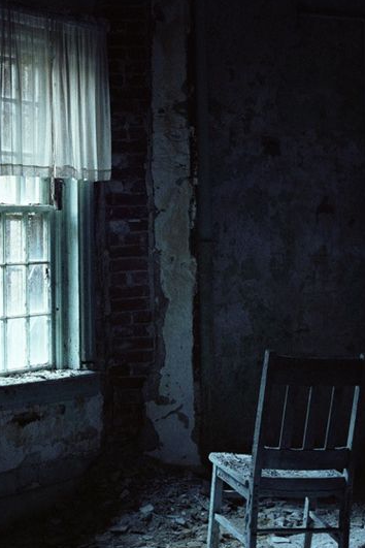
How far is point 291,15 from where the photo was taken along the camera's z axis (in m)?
5.67

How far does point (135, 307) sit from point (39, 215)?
764mm

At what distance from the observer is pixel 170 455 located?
213 inches

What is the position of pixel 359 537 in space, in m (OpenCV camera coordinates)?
(0.91, 1.35, 4.74)

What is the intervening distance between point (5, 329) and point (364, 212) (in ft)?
7.85

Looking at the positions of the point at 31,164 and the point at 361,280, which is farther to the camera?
the point at 361,280

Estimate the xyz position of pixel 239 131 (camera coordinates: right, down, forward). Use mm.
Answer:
(339, -844, 5567)

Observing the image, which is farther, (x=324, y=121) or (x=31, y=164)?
(x=324, y=121)

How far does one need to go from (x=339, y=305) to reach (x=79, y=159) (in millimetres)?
1921

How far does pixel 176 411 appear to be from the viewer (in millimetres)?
5405

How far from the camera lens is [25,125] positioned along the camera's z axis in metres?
4.77

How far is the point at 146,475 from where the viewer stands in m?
5.23

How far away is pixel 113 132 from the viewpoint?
206 inches

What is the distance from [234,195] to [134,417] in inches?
56.5

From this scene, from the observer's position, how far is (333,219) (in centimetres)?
581

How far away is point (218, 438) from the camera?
18.1 ft

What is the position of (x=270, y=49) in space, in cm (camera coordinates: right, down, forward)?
(53, -134, 563)

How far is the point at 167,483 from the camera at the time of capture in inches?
204

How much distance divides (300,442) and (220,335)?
33.2 inches

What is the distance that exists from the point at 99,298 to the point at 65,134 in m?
0.94
